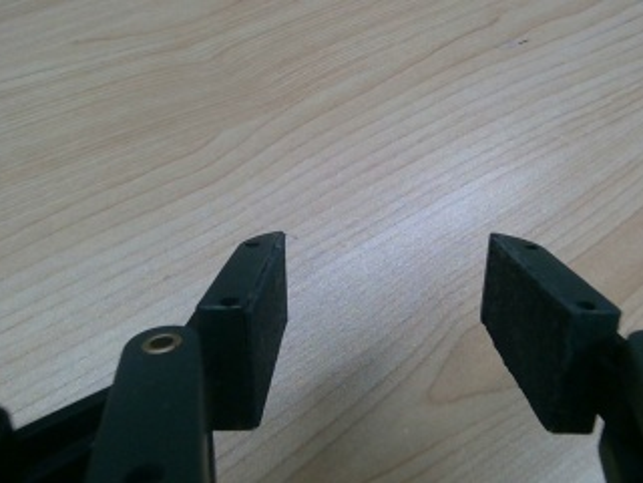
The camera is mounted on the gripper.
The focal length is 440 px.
depth to the surface at <93, 298>: 14.6 cm
far object the surface at <59, 429> vs the surface at <435, 53>: The surface at <435, 53>
point-to-point distance the surface at <63, 218>–the surface at <418, 127>: 14.1 cm
camera proximity the surface at <358, 403> vs the surface at <435, 33>: The surface at <358, 403>
